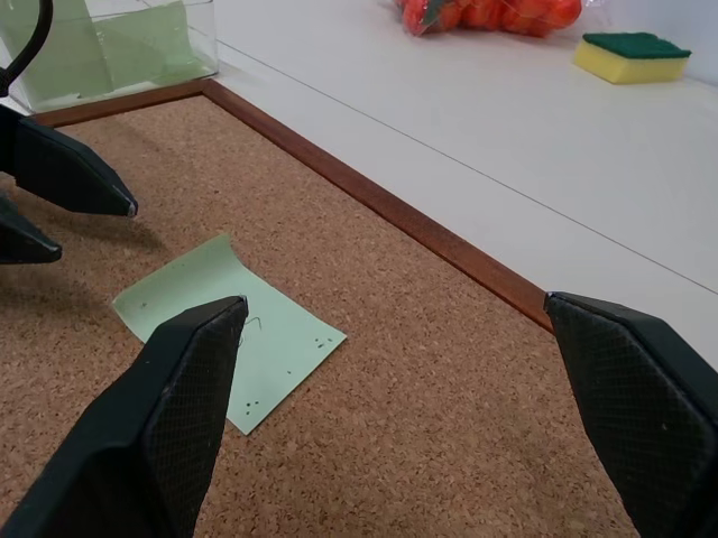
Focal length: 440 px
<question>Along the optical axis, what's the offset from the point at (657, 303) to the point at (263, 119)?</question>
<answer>70mm.</answer>
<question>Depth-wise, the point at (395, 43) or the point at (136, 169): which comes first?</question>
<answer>The point at (136, 169).</answer>
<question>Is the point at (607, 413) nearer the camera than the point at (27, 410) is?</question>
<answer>Yes.</answer>
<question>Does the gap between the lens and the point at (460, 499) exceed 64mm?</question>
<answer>Yes.</answer>
